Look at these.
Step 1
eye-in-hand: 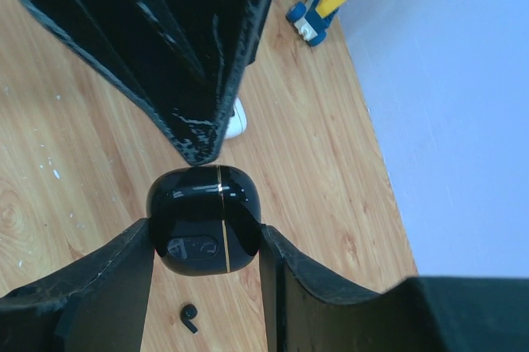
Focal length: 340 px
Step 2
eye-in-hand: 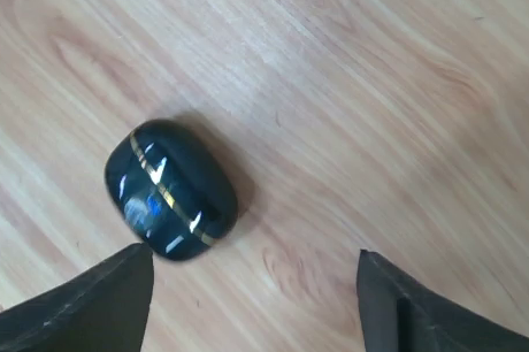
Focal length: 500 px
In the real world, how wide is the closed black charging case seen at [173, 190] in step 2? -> About 1.7 in.
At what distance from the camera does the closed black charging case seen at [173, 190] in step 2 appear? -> About 7.0 in.
